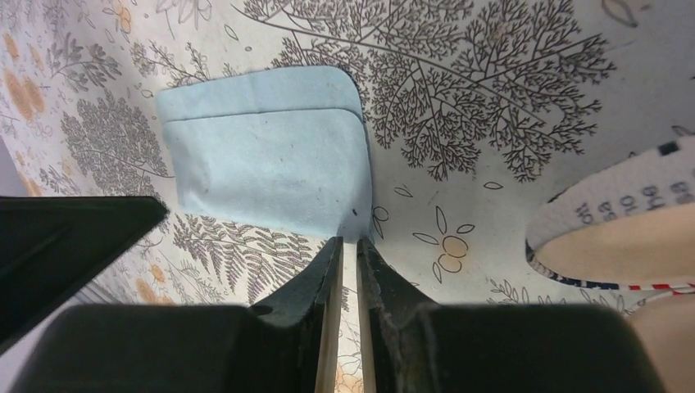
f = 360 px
Seen from the wrist camera, the light blue cloth at [271, 168] is offset from the fingertips by 3.7 centimetres to the left.
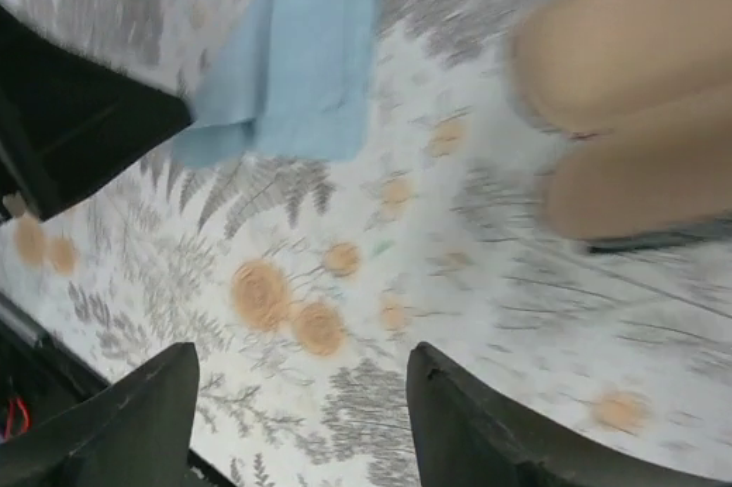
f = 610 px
Seen from the wrist camera, the light blue cloth at [278, 104] is offset from the fingertips by 1.2 centimetres to the left.
